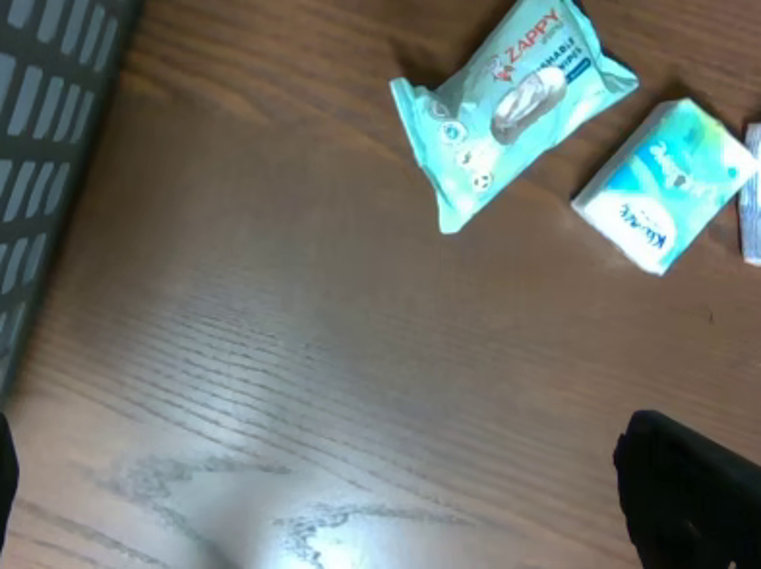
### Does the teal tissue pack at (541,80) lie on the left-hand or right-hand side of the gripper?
right

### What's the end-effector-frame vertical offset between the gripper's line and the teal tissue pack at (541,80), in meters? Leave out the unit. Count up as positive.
0.003

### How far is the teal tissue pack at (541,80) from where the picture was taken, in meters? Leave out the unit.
0.298

